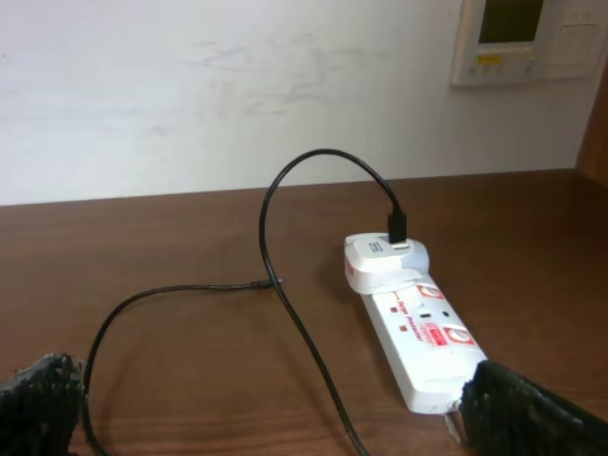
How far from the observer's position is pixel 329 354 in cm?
33.4

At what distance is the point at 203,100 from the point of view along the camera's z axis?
55.8 cm

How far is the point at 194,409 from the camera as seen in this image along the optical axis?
0.285 meters

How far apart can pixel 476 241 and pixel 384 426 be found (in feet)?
0.958

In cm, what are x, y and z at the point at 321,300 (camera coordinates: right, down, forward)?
(1.6, 6.9, 39.3)

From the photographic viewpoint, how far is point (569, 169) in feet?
2.331

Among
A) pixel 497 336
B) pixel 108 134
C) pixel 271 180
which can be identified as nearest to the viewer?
pixel 497 336

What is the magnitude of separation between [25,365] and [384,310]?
0.966 ft

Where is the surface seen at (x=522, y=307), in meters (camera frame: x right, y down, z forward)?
(0.201, 0.073, 0.392)

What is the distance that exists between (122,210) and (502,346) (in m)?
0.483

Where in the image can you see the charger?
[378,264]

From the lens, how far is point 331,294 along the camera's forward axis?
0.403 meters

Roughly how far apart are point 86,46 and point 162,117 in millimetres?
124

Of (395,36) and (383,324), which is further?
(395,36)

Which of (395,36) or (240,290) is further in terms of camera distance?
(395,36)

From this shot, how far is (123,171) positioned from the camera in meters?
0.584

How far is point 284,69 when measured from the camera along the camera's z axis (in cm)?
55.7

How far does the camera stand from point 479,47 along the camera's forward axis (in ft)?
1.903
